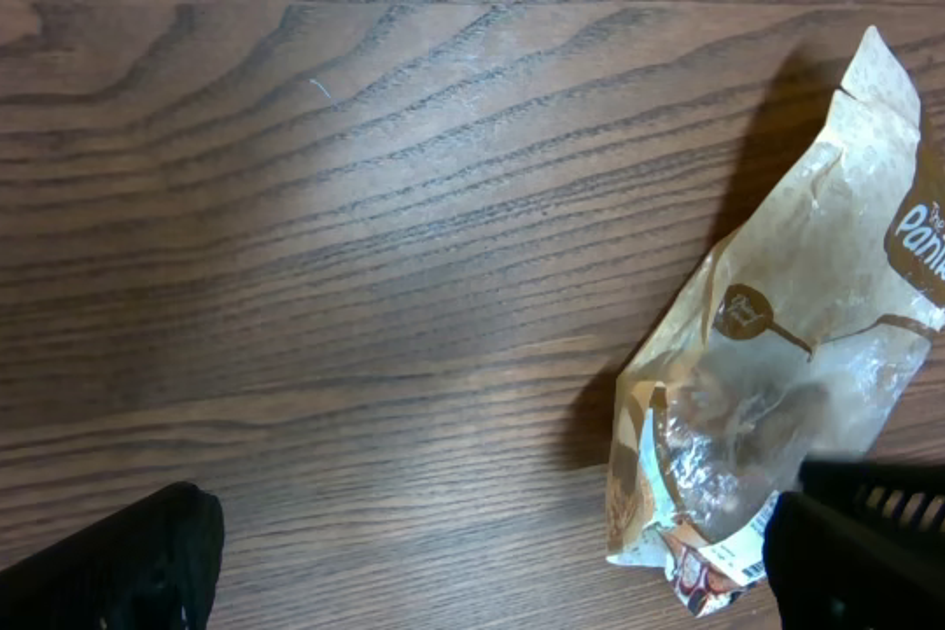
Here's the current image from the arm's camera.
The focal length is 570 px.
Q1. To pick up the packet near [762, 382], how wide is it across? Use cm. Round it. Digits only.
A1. 10

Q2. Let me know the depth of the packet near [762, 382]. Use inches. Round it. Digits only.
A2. 9

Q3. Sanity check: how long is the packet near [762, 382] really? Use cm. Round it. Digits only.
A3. 19

